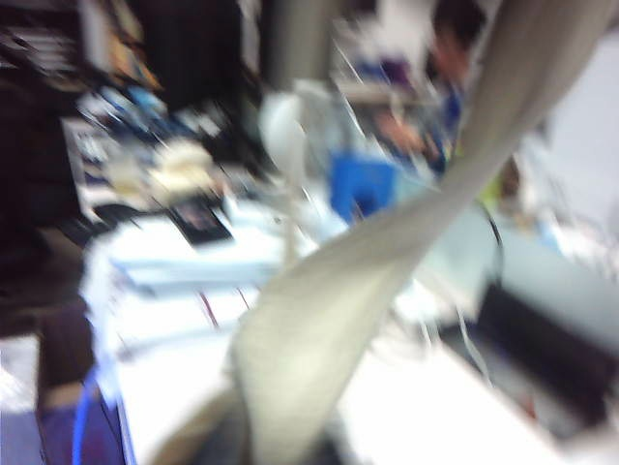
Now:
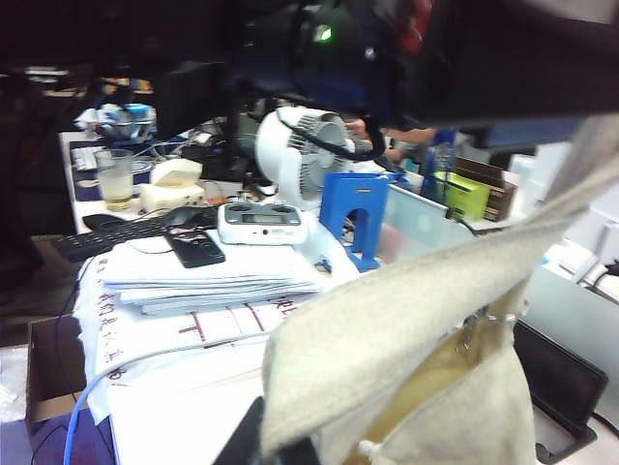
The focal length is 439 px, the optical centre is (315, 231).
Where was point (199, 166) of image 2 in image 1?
[209, 156]
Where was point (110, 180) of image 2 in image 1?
[120, 170]
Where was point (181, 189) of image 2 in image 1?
[191, 179]
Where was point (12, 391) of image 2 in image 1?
[19, 380]
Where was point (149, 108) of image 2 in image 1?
[158, 102]
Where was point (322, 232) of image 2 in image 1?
[332, 217]
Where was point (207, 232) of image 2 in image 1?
[214, 215]
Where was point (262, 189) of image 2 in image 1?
[269, 177]
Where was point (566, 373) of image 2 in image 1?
[580, 350]
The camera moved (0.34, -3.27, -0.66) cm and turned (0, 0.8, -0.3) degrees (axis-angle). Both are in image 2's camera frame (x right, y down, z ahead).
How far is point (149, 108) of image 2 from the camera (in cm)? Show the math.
In image 1: (158, 102)
Lens distortion: small
With the camera's turn undone = (158, 102) rotated by (0, -0.8, 0.3) degrees = (152, 101)
Disparity in y = 101 − 108 = -7 px, too small to triangulate
Estimated depth ≈ 182.2 cm
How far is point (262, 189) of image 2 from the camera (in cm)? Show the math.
In image 1: (269, 177)
Lens distortion: small
With the camera's turn undone = (269, 177) rotated by (0, -0.8, 0.3) degrees = (263, 177)
Disparity in y = 177 − 189 = -12 px
Pixels from centre = 177 − 231 = -54 px
Depth = (focal length × move down − pixels from centre × move ahead) / disparity = (439 × (-3.27) − (-54) × (-0.66)) / (-12) = (-1435.53 − 35.64) / (-12) = -1471.17 / (-12) = 122.6 cm
